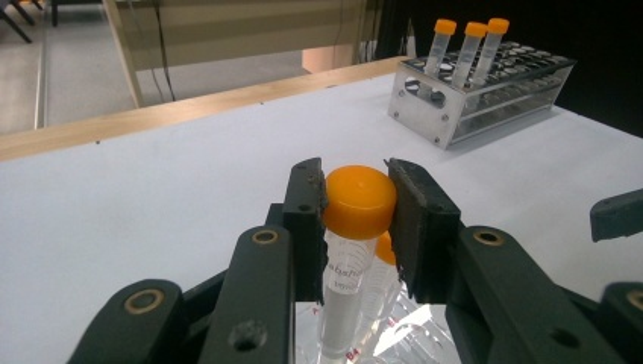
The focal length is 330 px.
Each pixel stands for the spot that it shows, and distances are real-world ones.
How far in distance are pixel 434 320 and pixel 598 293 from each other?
0.138 meters

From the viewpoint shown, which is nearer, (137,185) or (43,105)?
(137,185)

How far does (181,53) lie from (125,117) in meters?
1.137

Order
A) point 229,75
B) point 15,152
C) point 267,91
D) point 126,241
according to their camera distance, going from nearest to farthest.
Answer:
point 126,241
point 15,152
point 267,91
point 229,75

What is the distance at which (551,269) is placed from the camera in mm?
263

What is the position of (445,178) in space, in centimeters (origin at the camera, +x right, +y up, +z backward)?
(13.1, 0.4, -34.8)

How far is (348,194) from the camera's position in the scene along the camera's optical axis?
99 mm

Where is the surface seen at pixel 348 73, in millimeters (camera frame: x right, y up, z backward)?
(51, 204, -618)

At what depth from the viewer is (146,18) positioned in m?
1.275

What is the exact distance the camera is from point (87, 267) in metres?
0.238

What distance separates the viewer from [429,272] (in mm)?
82

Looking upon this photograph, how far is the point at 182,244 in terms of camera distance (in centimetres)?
26.0

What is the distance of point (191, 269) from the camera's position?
0.798 ft

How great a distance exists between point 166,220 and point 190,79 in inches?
83.35

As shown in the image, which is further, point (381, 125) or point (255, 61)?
point (255, 61)

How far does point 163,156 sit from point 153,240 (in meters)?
0.116

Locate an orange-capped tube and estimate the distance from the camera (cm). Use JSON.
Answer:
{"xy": [357, 228], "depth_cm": 9.8}

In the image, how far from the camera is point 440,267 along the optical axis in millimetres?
82
